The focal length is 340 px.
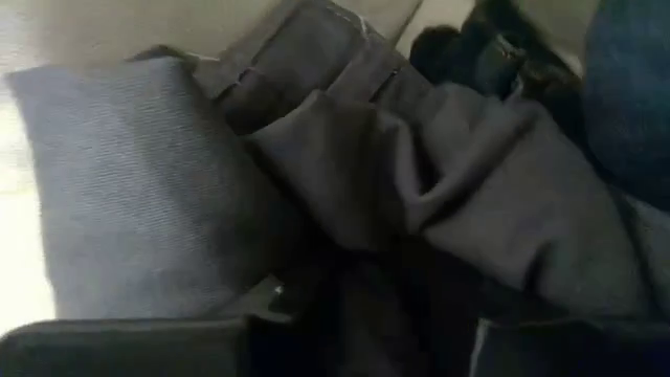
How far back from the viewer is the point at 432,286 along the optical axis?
0.267 feet

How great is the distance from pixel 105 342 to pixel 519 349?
0.176ft

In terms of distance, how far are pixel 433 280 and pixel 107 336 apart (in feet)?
0.215

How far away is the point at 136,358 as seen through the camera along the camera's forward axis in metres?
0.036

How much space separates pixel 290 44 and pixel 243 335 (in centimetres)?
14.6

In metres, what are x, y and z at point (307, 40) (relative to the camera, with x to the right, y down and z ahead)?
(-0.015, -0.070, 0.158)

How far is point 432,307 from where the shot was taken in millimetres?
81

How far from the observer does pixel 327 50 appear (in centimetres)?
15.7

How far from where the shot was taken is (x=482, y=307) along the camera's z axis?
64 millimetres

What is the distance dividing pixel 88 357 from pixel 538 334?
55 millimetres

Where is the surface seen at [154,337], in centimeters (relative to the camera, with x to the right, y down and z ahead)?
(-1.9, 1.5, 3.5)

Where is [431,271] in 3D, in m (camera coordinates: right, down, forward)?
(0.022, 0.020, 0.081)

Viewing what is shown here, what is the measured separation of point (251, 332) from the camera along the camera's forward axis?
0.035 metres

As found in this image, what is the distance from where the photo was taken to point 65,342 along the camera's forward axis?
35 mm

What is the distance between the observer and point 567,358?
41 mm

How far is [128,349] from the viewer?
3.5 cm
